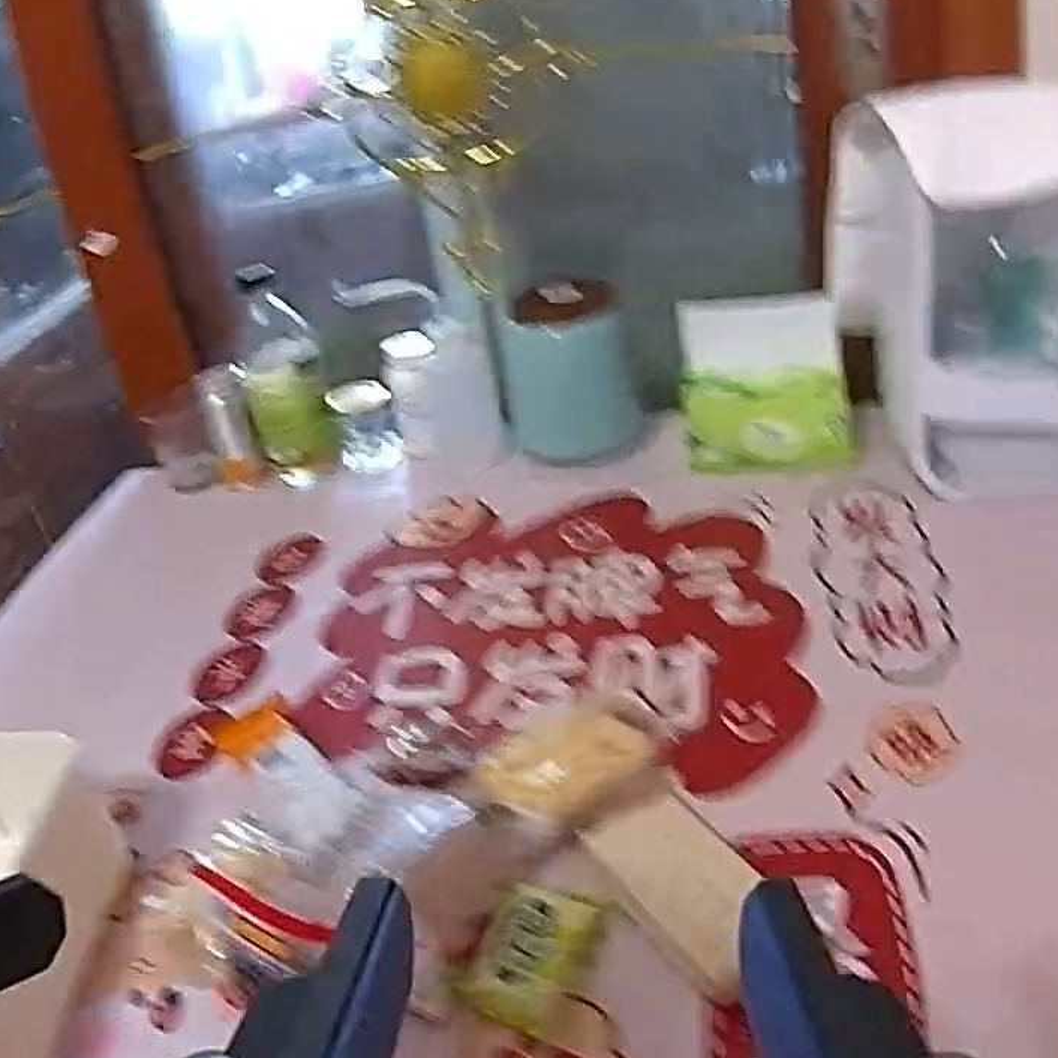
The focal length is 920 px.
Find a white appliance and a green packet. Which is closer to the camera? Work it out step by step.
White appliance: pixel (1024, 243), depth ≈ 51.4 cm
Green packet: pixel (783, 418), depth ≈ 66.8 cm
Comparison: 51.4 < 66.8
Answer: white appliance
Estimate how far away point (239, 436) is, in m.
0.783
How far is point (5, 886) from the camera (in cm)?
13.1
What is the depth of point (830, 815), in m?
0.447
